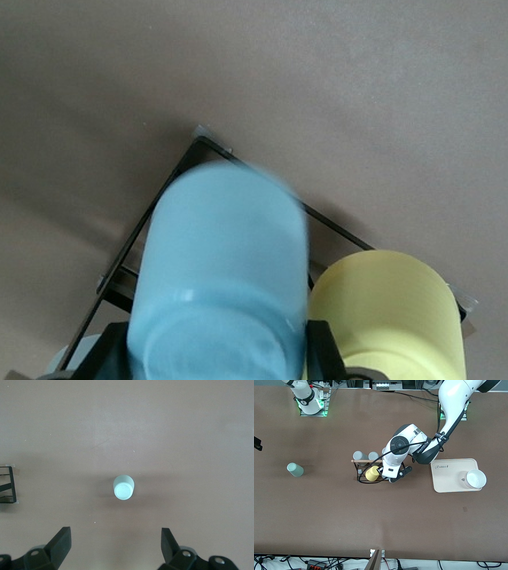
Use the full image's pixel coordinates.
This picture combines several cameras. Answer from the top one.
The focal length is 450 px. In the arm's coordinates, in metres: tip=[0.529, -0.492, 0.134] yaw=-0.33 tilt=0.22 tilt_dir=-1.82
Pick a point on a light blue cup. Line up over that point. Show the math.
Light blue cup: at (218, 294)
Spot straight below the gripper: (218, 340)
Offset right in the picture ≈ 0.002 m
Offset up in the picture ≈ 0.032 m
Picture right, in the arm's axes = (cos(yaw), sin(yaw)) = (cos(-0.33), sin(-0.33)) = (0.946, -0.324)
Picture up, in the arm's axes = (-sin(yaw), cos(yaw)) = (0.324, 0.946)
Move = offset right × picture right + offset up × picture up = 0.002 × (0.946, -0.324) + 0.032 × (0.324, 0.946) = (0.012, 0.030) m
Goal = tip + move = (0.529, -0.492) + (0.012, 0.030) = (0.541, -0.462) m
Length of the move = √(0.012² + 0.030²) = 0.032 m
Lined up before moving (within 0.02 m)? 0.032 ≥ 0.02, so no
